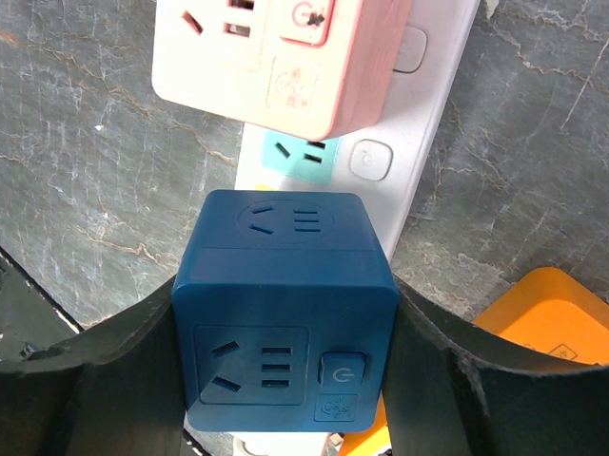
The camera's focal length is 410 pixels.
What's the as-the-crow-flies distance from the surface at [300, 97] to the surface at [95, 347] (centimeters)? 7.5 cm
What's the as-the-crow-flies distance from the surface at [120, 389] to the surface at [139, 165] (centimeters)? 19.9 cm
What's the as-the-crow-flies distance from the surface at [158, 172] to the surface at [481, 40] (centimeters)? 18.3 cm
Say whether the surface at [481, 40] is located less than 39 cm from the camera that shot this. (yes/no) yes
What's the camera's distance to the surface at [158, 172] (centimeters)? 24.5 cm
